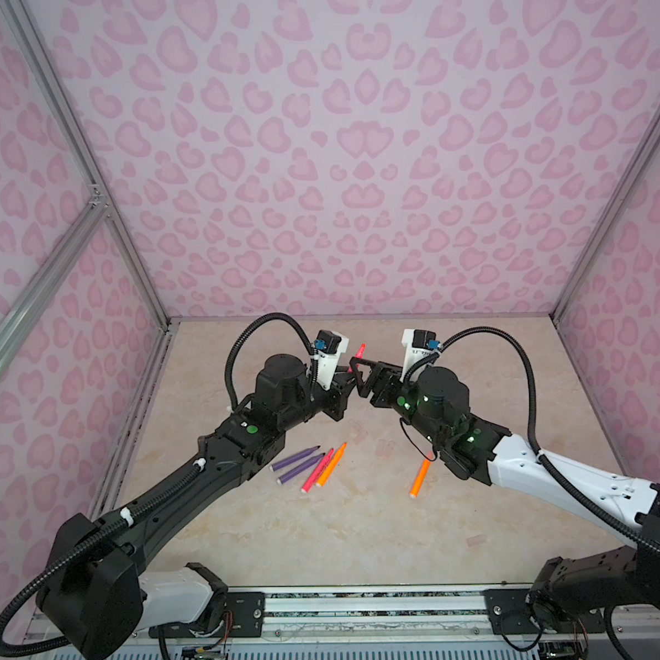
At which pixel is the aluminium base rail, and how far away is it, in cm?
(243, 613), 74.4 cm
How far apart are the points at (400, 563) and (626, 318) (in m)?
0.782
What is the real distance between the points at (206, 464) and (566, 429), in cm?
85.7
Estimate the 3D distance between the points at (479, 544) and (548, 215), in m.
0.787
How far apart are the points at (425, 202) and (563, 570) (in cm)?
79.5
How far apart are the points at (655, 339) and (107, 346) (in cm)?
126.3
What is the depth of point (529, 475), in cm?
52.7
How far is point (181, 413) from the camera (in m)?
1.036
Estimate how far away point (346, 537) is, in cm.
84.2
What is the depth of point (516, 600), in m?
0.757
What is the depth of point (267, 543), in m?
0.838
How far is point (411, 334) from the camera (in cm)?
68.4
